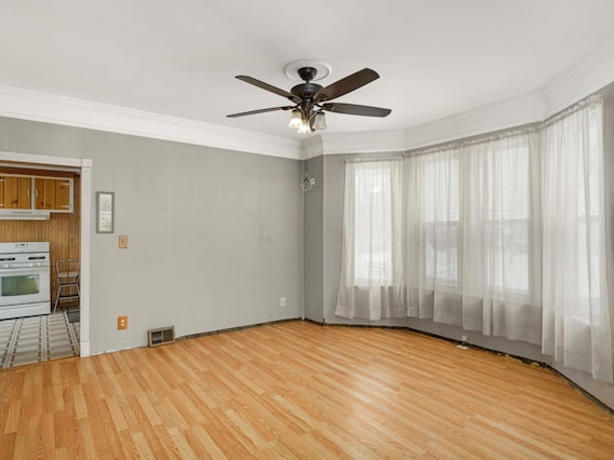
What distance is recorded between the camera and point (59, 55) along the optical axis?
2.74 metres

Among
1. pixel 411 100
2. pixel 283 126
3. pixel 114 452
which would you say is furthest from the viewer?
pixel 283 126

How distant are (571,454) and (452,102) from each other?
3133 mm

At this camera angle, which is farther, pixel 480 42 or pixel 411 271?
pixel 411 271

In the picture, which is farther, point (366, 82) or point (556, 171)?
point (556, 171)

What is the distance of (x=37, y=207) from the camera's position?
578 centimetres

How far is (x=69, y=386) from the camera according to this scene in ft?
10.1

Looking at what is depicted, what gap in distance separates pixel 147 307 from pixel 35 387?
132 centimetres

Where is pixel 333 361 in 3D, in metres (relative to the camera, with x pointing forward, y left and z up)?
(3.81, -0.27, -1.37)

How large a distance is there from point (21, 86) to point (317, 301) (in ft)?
13.9

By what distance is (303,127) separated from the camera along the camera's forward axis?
9.60ft

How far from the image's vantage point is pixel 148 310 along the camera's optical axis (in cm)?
420

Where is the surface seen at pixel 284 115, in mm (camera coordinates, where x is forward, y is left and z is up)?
(4219, 262, 1334)

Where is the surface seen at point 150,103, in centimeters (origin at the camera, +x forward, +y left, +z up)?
(379, 165, 134)

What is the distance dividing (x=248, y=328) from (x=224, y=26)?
3774mm

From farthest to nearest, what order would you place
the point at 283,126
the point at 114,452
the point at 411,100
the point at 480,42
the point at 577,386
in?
1. the point at 283,126
2. the point at 411,100
3. the point at 577,386
4. the point at 480,42
5. the point at 114,452

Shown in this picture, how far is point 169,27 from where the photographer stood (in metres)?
2.37

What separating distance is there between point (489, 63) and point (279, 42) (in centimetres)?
171

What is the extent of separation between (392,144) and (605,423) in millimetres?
3580

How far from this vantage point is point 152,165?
423cm

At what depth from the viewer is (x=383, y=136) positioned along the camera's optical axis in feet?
16.4

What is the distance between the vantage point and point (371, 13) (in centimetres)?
228
